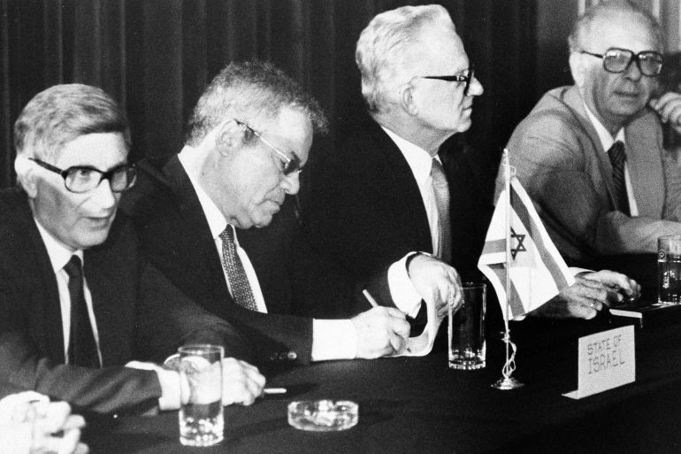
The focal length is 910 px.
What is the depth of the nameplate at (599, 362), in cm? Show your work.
Opposite edges: (562, 395), (634, 326)
Real size ≈ 24.4 cm
Size in pixels = √((634 - 562)² + (395 - 326)²) = 100 px
Depth = focal length × real size / size in pixels = 910 × 24.4 / 100 = 222.0 cm
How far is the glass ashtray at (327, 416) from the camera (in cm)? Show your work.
Opposite edges: (286, 416), (358, 416)
Real size ≈ 14.6 cm
Size in pixels = 358 - 286 = 72 px
Depth = focal length × real size / size in pixels = 910 × 14.6 / 72 = 184.5 cm
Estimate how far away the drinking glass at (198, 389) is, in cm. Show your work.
Opposite edges: (201, 344), (201, 447)
Real size ≈ 19.9 cm
Size in pixels = 447 - 344 = 103 px
Depth = focal length × real size / size in pixels = 910 × 19.9 / 103 = 175.8 cm
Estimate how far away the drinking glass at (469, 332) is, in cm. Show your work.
Opposite edges: (467, 282), (466, 370)
Real size ≈ 23.4 cm
Size in pixels = √((467 - 466)² + (370 - 282)²) = 88 px
Depth = focal length × real size / size in pixels = 910 × 23.4 / 88 = 242.0 cm
